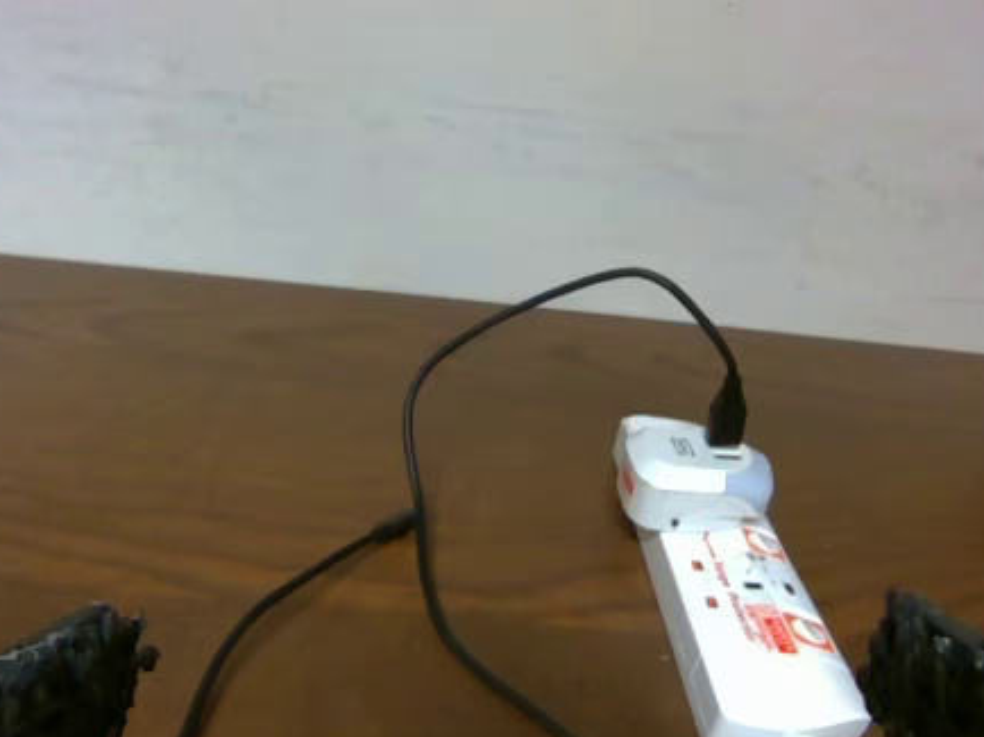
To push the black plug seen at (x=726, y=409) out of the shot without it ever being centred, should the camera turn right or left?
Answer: Left.
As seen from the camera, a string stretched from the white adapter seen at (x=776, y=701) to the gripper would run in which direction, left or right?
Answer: Left.
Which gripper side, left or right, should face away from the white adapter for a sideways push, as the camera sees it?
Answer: Left.
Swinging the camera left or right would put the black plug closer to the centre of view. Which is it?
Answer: Right.
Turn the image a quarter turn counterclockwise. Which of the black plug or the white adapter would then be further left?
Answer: The black plug.
